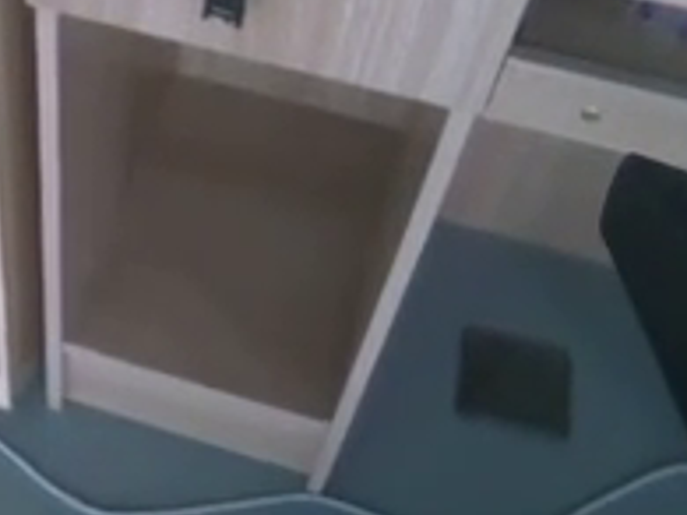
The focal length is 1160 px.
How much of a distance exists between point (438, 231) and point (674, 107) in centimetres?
67.7

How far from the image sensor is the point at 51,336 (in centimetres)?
103.0

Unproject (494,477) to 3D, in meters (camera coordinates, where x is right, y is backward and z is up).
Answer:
(0.139, -1.216, -0.215)

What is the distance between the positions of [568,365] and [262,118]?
406mm

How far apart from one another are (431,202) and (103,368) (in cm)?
39.8

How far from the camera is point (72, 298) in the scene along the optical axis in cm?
102.5

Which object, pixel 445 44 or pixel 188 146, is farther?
pixel 188 146

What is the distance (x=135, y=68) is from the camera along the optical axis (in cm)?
100.8

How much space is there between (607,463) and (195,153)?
50.7cm

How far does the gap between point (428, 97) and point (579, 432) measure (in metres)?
0.63

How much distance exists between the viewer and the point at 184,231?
1157 millimetres

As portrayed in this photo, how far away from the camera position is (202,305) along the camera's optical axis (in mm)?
1112

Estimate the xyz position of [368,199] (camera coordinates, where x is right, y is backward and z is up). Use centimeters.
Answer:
(2.0, -122.6, 5.8)

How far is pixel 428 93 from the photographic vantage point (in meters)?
0.73

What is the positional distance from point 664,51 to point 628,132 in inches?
1.89

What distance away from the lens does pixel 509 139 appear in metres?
1.28

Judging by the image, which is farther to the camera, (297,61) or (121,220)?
(121,220)

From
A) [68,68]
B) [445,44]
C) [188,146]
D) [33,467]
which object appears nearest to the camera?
[445,44]

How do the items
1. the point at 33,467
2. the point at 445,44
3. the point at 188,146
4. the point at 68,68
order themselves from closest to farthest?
the point at 445,44 → the point at 68,68 → the point at 33,467 → the point at 188,146

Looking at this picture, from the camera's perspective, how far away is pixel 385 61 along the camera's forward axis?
0.71 m

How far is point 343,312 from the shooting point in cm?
113.7

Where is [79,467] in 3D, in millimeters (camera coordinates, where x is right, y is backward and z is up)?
(-254, -1119, -205)

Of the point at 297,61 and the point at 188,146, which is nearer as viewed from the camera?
the point at 297,61
